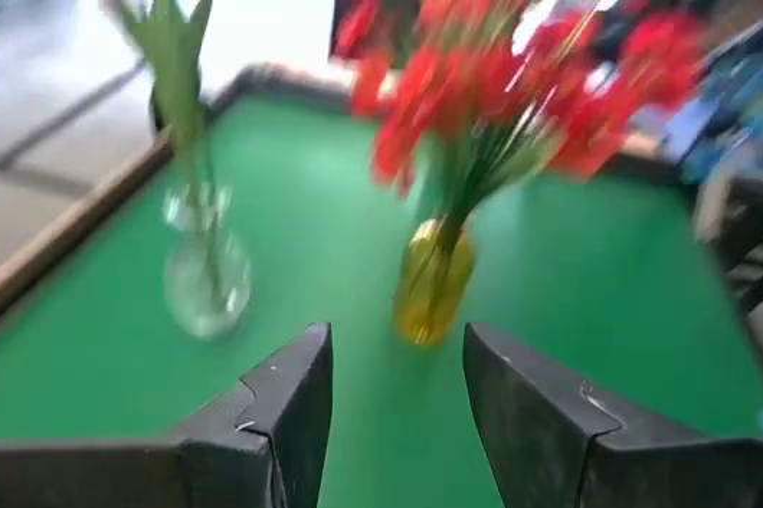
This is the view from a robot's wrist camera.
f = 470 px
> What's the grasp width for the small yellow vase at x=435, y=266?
A gripper closing on the small yellow vase at x=435, y=266 needs an opening of about 6 cm.
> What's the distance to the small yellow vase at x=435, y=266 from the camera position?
From where the picture was taken, the small yellow vase at x=435, y=266 is about 40 cm away.
